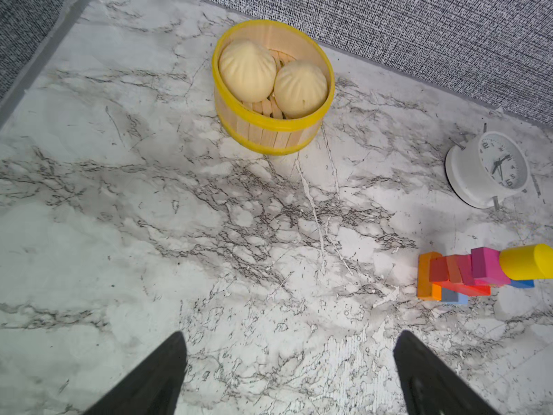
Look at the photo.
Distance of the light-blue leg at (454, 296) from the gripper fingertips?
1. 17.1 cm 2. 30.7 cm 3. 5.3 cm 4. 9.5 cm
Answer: 2. 30.7 cm
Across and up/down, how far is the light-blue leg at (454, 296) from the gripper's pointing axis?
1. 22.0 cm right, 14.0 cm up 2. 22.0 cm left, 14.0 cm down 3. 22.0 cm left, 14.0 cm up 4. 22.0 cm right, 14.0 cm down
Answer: 4. 22.0 cm right, 14.0 cm down
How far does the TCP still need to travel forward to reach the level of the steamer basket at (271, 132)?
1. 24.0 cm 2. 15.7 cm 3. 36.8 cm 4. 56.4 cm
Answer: 1. 24.0 cm
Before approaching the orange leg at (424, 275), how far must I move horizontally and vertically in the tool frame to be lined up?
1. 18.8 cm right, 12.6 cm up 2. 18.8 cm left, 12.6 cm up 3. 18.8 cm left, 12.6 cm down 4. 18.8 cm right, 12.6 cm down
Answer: 4. 18.8 cm right, 12.6 cm down
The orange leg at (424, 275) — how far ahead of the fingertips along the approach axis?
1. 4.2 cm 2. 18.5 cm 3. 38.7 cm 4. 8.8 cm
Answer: 2. 18.5 cm
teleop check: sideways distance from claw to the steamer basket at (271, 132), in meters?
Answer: 0.018 m left
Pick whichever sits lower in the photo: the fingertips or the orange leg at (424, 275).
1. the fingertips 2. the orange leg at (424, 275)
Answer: 1. the fingertips
